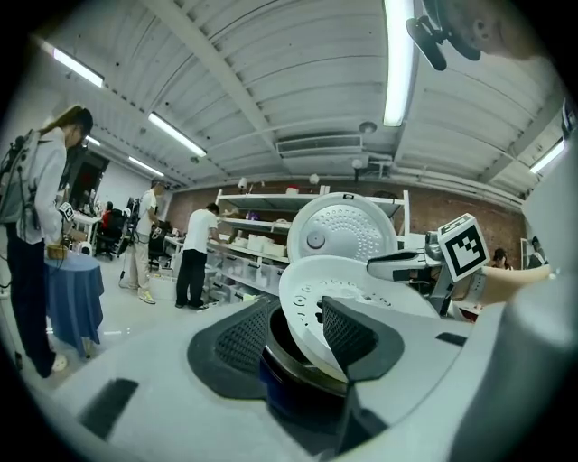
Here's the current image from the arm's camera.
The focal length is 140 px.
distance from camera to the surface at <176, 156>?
It's 2.61 metres away.
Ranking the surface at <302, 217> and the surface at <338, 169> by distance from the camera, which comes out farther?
The surface at <338, 169> is deeper.
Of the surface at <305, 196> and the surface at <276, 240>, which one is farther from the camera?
The surface at <276, 240> is the more distant one.
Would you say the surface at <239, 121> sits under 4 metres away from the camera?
Yes.
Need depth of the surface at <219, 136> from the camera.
2.02 metres, roughly.
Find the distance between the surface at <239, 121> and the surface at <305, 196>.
Somewhere around 1.59 metres.
